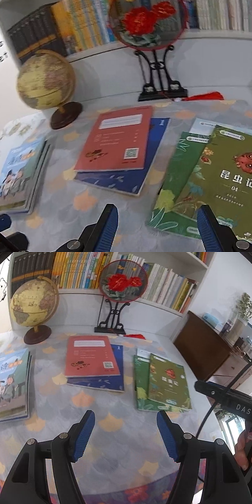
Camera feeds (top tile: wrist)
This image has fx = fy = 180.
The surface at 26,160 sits 464 millimeters from the camera.
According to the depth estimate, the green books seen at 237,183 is 258 millimeters from the camera.
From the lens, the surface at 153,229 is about 260 millimeters away.
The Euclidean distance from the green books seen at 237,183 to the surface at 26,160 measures 518 millimeters.
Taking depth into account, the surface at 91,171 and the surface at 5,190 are 266 millimeters apart.
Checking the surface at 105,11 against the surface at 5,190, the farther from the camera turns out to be the surface at 105,11.
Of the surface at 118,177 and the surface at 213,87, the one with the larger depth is the surface at 213,87.
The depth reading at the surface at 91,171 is 395 millimeters.
